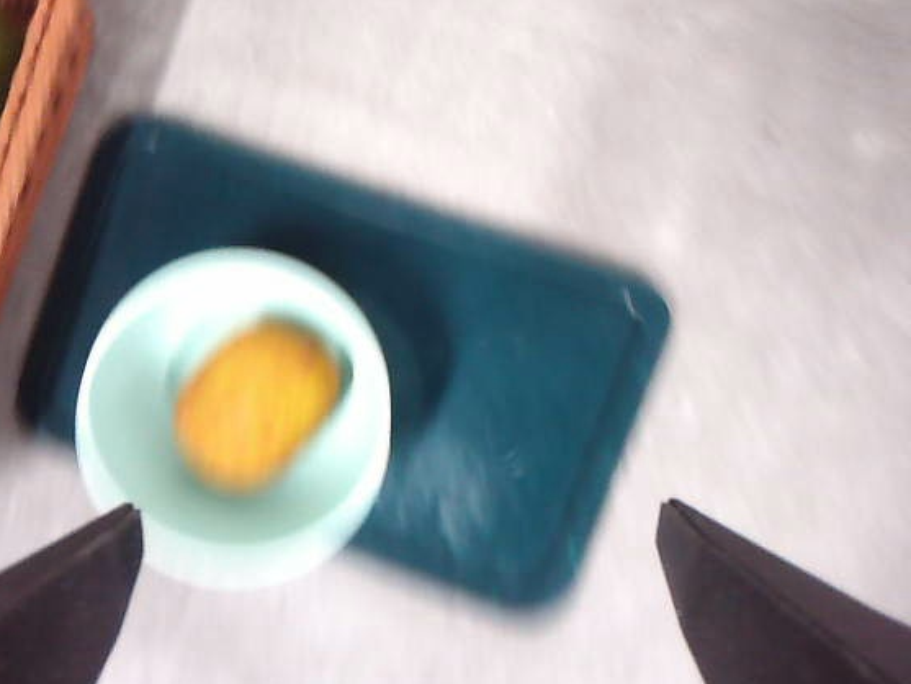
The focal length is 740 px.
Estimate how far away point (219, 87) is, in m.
0.33
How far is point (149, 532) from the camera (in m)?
0.29
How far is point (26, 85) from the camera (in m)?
0.28
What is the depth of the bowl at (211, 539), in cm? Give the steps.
Actual size ≈ 12.0 cm
Edges: (76, 418), (390, 418)
Apparent size = 390 - 76 = 314 px
Distance = focal length * actual size / apparent size = 740 * 12.0 / 314 = 28.3 cm
